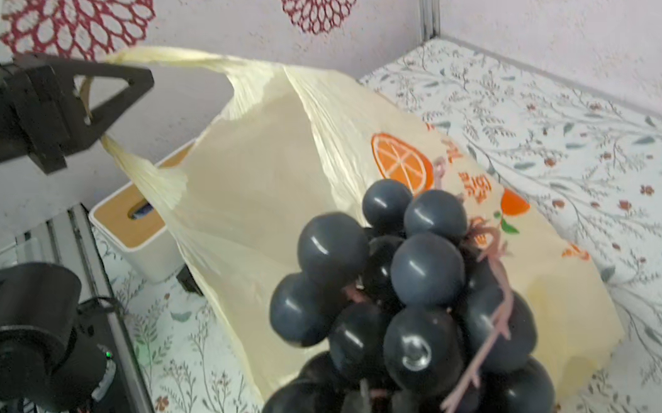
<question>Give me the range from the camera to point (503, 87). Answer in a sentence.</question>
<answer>Point (503, 87) has a depth from the camera of 0.701 meters.</answer>
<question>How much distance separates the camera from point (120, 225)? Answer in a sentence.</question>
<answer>In camera coordinates, point (120, 225) has a depth of 0.555 meters.</answer>
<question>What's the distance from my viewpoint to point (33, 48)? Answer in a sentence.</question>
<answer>The depth at point (33, 48) is 0.578 meters.</answer>
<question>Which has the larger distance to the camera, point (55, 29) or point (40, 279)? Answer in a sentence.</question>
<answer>Between point (55, 29) and point (40, 279), the object deeper in the scene is point (55, 29).</answer>
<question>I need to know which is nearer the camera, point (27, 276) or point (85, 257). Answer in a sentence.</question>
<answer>Between point (27, 276) and point (85, 257), the lens is nearest to point (27, 276).</answer>
